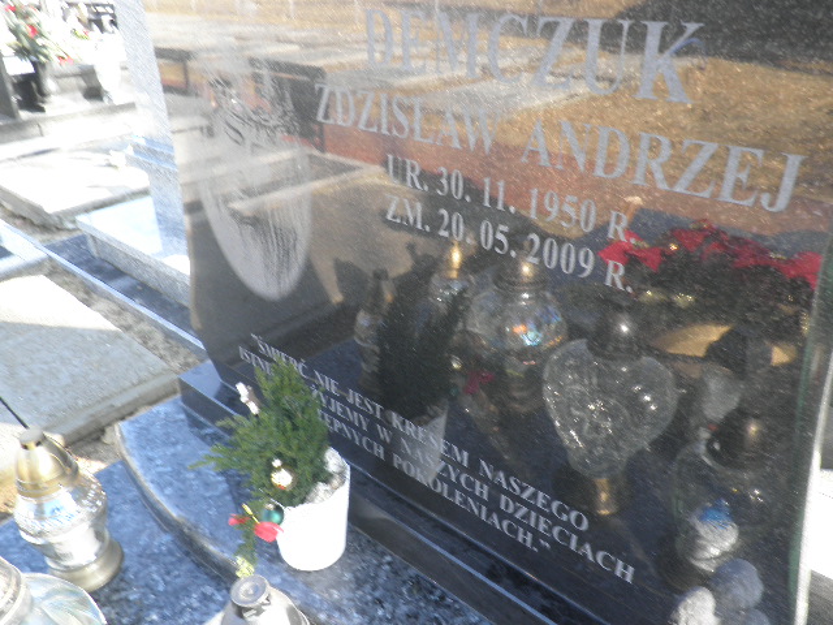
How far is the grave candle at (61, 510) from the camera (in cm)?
95.2
